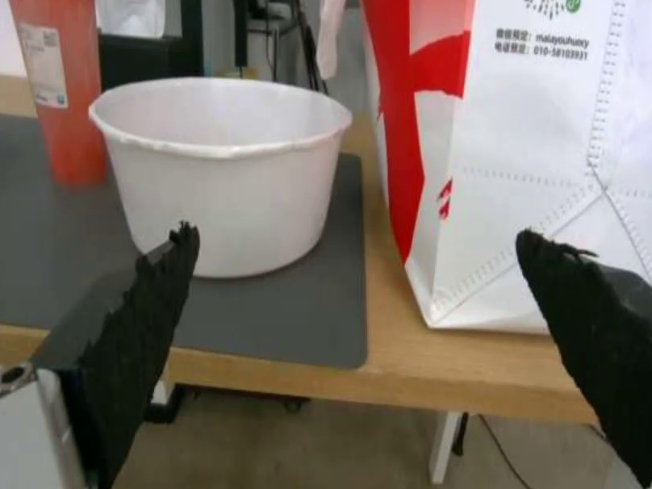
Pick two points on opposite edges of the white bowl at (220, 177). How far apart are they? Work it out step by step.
Actual size ≈ 17.8 cm
Edge pixels: (113, 172), (332, 184)
Size in pixels = √((332 - 113)² + (184 - 172)²) = 219 px
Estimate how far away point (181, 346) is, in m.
0.274
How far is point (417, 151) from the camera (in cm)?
29.2
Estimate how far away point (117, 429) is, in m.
0.080
